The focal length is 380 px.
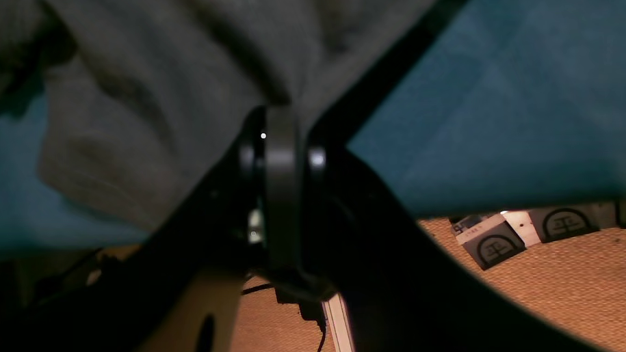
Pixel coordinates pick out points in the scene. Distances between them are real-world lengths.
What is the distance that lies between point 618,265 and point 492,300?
2.786 feet

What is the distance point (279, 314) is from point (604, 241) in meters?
0.738

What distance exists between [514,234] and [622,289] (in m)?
0.204

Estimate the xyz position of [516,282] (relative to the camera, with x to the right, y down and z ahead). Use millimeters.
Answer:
(402, 210, 780)

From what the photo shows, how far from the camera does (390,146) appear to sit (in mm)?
111

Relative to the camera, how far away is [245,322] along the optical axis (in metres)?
1.075

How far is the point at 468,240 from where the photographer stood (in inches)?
30.09

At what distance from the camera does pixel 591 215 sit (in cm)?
68.8

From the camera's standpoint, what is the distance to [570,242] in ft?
2.403

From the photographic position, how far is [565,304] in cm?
75.4

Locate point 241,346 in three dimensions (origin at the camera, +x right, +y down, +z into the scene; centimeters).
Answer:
(-20.9, 48.9, 109.6)

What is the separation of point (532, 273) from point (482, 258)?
101 millimetres

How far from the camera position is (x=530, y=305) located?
0.776 metres

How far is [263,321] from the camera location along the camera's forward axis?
1051 mm

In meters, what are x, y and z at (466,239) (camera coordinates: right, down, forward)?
(0.302, 0.124, 0.765)

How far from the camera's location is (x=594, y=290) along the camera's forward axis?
0.732 m
